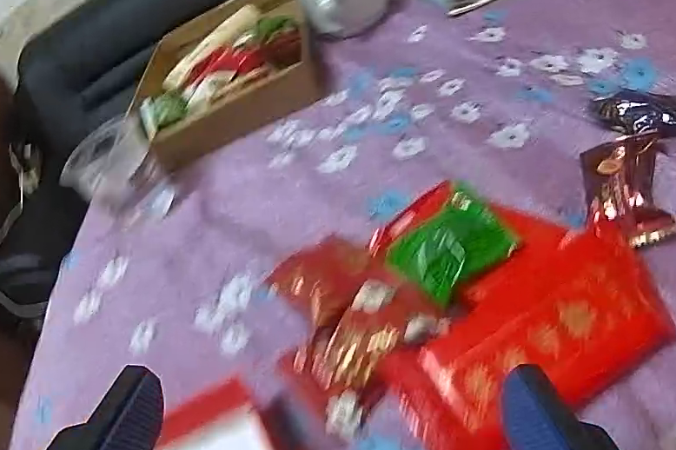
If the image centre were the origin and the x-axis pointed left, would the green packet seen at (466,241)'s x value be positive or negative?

Negative

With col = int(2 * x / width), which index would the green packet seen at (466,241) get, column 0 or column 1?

Column 1

